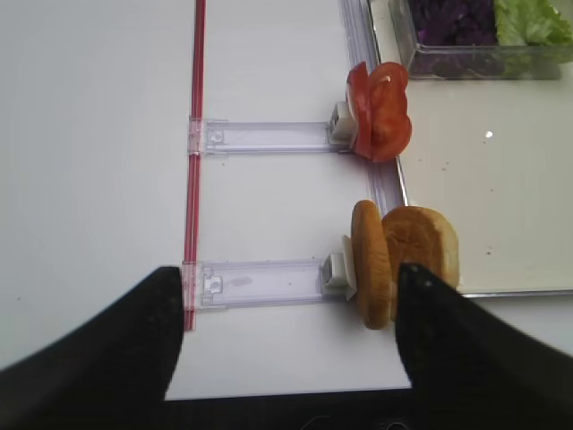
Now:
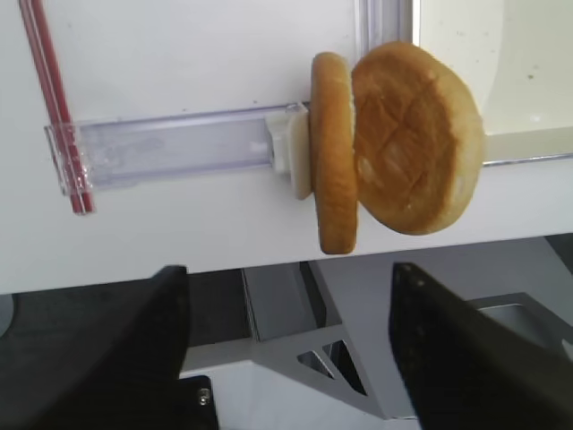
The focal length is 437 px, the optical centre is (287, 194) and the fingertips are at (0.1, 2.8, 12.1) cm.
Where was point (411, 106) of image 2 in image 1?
[411, 229]
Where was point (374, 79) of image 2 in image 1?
[388, 228]
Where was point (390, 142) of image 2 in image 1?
[404, 257]
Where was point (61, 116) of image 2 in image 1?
[192, 257]
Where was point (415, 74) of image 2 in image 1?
[410, 211]
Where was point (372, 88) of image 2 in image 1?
[388, 233]
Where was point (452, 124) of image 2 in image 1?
[435, 224]
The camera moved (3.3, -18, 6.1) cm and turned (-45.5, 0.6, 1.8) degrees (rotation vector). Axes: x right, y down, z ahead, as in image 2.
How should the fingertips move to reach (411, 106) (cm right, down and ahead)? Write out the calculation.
Same point in image 1: (411, 229)
Lens distortion: small
Without the rotation = (411, 229) rotated by (45.5, -0.6, -1.8) degrees = (440, -190)
Disparity in y = -190 - 106 = -296 px
Pixels from centre = -190 - 194 = -384 px
Depth = (focal length * move down - pixels from centre * move ahead) / disparity = (437 * (-18) - (-384) * 6.1) / (-296) = (-7866 - (-2342.4)) / (-296) = -5523.6 / (-296) = 18.7 cm
Right of the camera = (x - centre x) * depth / focal length = (411 - 287) * 18.7 / 437 = 5.3 cm
Down from the camera = (y - centre y) * depth / focal length = (106 - 194) * 18.7 / 437 = -3.8 cm
Offset = (right, down, depth) - fingertips = (5.3, -3.8, 18.7) - (0.1, 2.8, 12.1) = (5.2, -6.6, 6.6) cm
If I closed now, would that point be between the fingertips? no
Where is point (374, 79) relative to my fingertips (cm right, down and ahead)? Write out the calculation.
Same point in image 1: (388, 228)
Lens distortion: small
Without the rotation = (388, 228) rotated by (45.5, -0.6, -1.8) degrees = (409, -191)
Disparity in y = -191 - 79 = -270 px
Pixels from centre = -191 - 194 = -385 px
Depth = (focal length * move down - pixels from centre * move ahead) / disparity = (437 * (-18) - (-385) * 6.1) / (-270) = (-7866 - (-2348.5)) / (-270) = -5517.5 / (-270) = 20.4 cm
Right of the camera = (x - centre x) * depth / focal length = (374 - 287) * 20.4 / 437 = 4.1 cm
Down from the camera = (y - centre y) * depth / focal length = (79 - 194) * 20.4 / 437 = -5.4 cm
Offset = (right, down, depth) - fingertips = (4.1, -5.4, 20.4) - (0.1, 2.8, 12.1) = (4.0, -8.2, 8.3) cm
If I closed now, would that point be between the fingertips? no
